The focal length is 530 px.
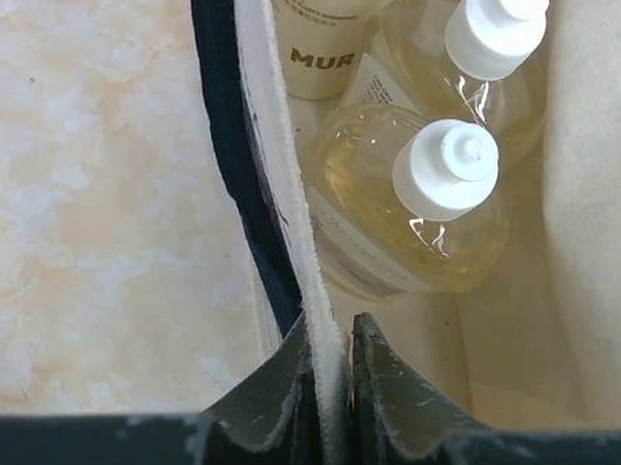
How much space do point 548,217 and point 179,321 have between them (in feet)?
0.71

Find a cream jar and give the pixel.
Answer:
(330, 0)

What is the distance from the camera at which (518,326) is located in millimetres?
250

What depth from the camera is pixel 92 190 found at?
32.8 centimetres

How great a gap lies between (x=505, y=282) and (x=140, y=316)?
0.21 m

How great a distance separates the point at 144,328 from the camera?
0.32 m

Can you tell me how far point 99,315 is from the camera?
314 mm

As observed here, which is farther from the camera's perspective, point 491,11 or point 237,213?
point 237,213

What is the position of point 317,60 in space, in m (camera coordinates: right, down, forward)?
(0.004, -0.093, 0.290)

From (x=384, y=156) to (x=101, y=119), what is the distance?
220mm

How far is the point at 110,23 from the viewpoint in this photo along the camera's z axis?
34.9 cm

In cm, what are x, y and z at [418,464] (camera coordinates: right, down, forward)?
(0.9, 1.9, 4.2)

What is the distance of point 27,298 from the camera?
311 mm

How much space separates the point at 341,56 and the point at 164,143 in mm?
125

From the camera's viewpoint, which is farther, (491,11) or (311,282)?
(491,11)

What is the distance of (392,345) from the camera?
32.2 centimetres

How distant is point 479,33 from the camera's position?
0.17 metres

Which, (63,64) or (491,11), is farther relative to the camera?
(63,64)
